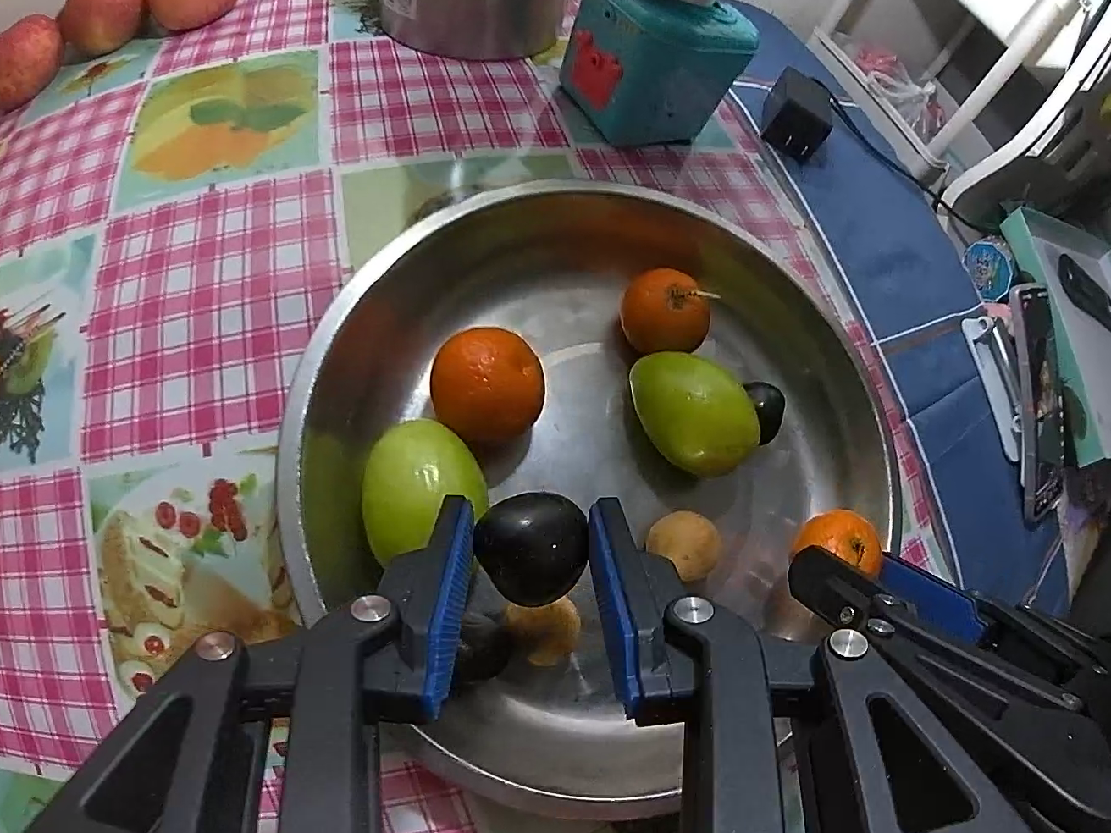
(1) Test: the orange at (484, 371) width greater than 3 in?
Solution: No.
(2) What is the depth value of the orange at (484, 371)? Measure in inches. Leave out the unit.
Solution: 6.3
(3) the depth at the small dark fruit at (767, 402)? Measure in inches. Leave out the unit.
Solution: 7.5
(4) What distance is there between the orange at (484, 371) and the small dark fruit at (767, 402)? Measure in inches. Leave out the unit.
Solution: 4.5
